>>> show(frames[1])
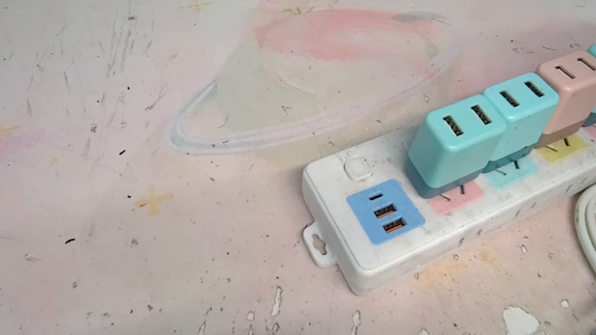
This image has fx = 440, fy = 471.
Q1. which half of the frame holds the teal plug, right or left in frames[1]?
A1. Right

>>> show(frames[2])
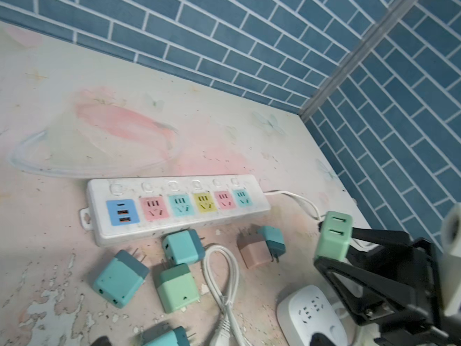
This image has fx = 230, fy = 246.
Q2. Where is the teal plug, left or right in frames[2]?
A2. Left

